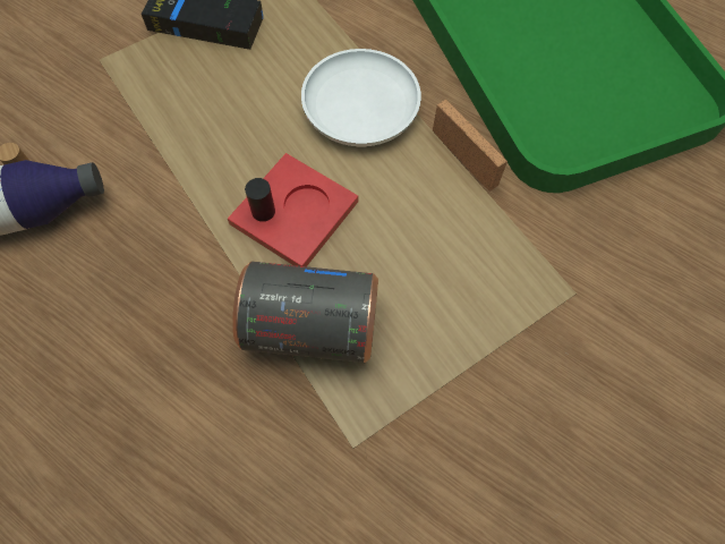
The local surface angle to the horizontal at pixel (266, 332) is 53 deg.
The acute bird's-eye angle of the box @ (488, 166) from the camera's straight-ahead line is 38 deg.
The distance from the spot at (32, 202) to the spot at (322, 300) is 28.0 centimetres.
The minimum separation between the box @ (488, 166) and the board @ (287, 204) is 11.2 centimetres.
